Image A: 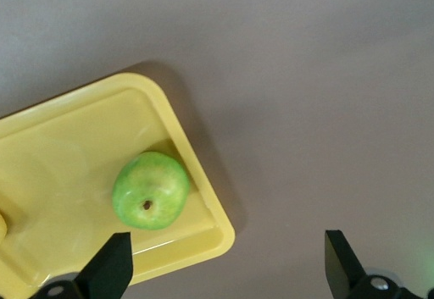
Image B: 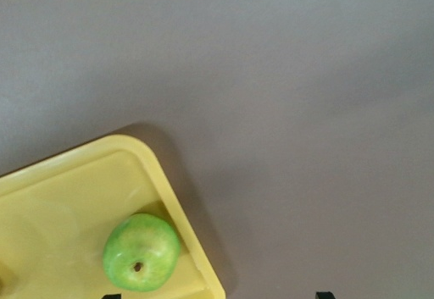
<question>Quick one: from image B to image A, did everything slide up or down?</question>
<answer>up</answer>
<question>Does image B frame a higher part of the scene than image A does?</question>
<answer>yes</answer>
